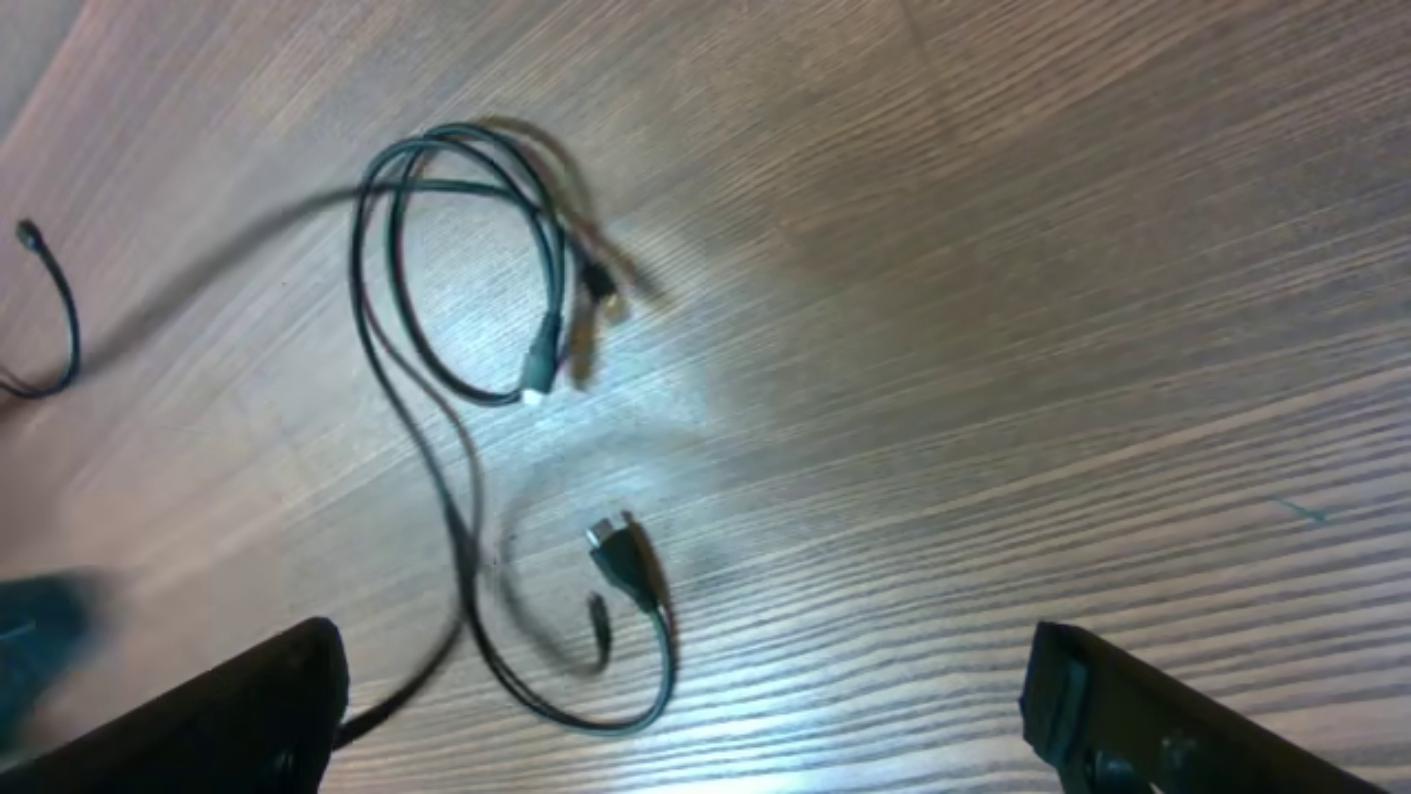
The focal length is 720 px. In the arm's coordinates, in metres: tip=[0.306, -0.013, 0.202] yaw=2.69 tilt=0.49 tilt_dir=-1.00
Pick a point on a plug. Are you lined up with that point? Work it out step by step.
Plug: at (618, 548)
Going straight down, the gripper lands at: (920, 396)
Gap right in the picture ≈ -0.142 m
Gap up in the picture ≈ -0.089 m
Picture right, in the arm's axes = (cos(yaw), sin(yaw)) = (cos(2.69), sin(2.69)) = (-0.900, 0.436)
Picture up, in the arm's axes = (-sin(yaw), cos(yaw)) = (-0.436, -0.900)
Move = gap right * picture right + gap up * picture up = -0.142 * (-0.900, 0.436) + (-0.089) * (-0.436, -0.900) = (0.167, 0.018) m
New position = tip + move = (0.306, -0.013) + (0.167, 0.018) = (0.473, 0.005) m
Distance to move = sqrt(0.167^2 + 0.018^2) = 0.168 m
Lined up (within 0.02 m)? 0.168 >= 0.02, so no
